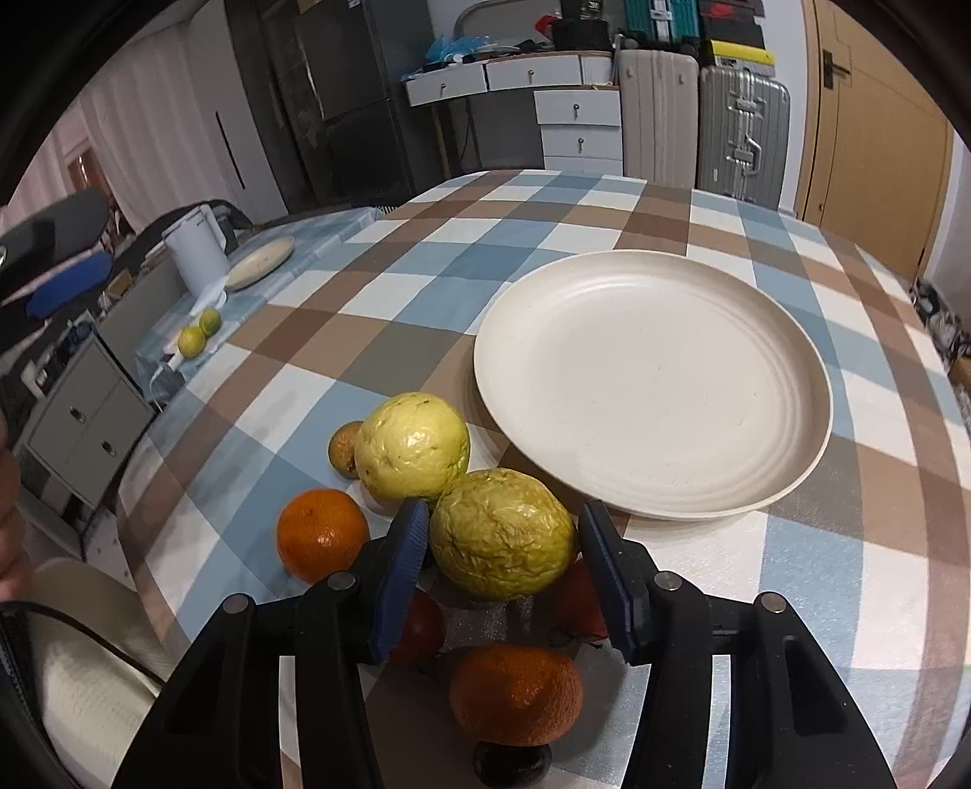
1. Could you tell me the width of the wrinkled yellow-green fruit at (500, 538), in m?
Around 0.042m, I'd say.
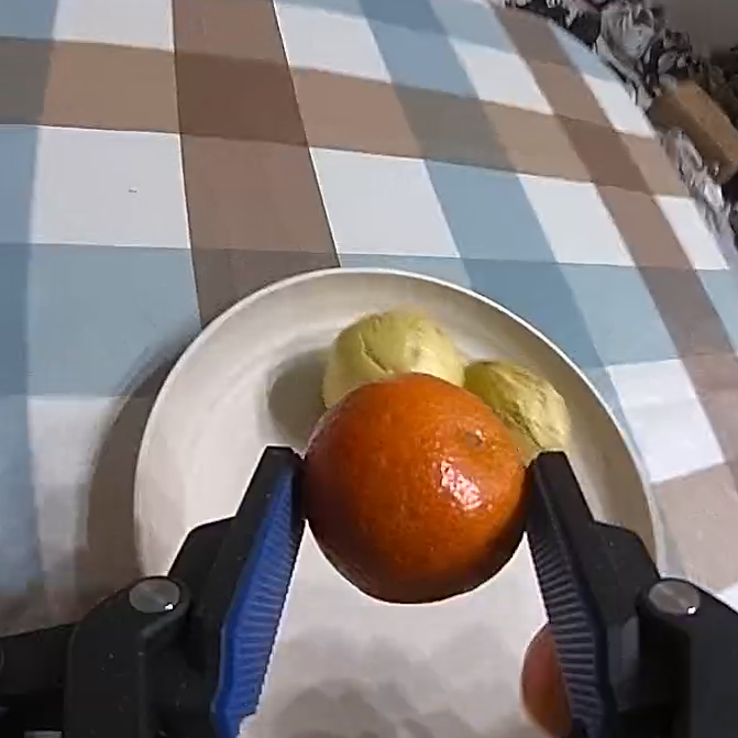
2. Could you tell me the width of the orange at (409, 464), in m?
Around 0.036m, I'd say.
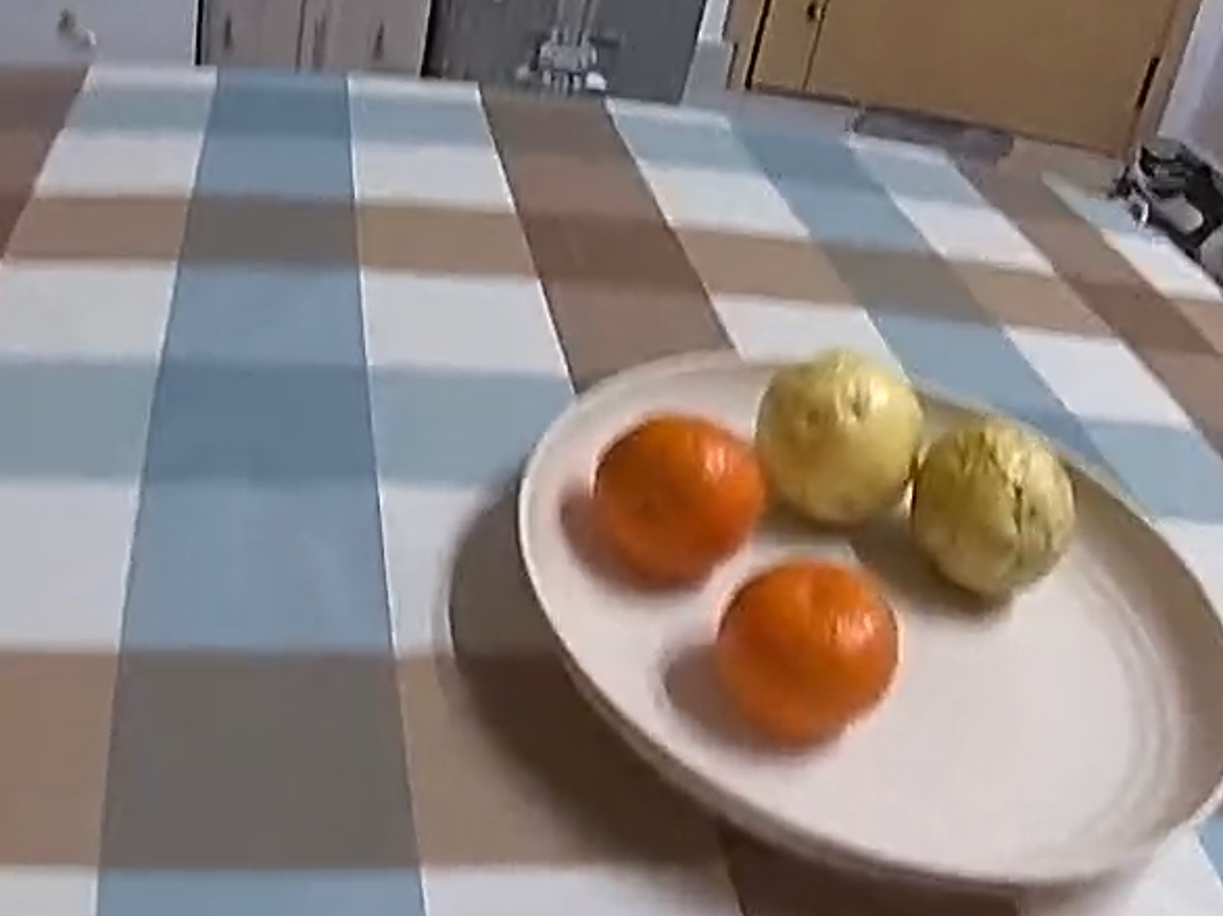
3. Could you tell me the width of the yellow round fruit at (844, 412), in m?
Around 0.045m, I'd say.
